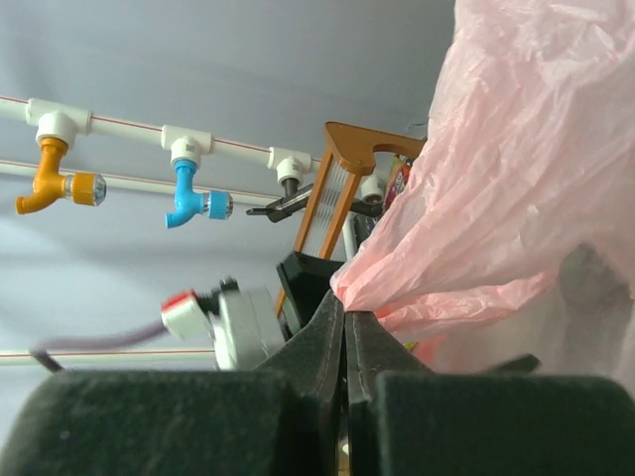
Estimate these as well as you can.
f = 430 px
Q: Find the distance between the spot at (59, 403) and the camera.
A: 1.3 inches
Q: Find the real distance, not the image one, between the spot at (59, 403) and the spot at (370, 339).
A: 2.8 inches
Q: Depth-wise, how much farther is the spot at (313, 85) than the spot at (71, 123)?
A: 8.0 inches
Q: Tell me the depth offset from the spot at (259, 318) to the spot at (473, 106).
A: -2.7 inches
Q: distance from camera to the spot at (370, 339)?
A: 3.8 inches
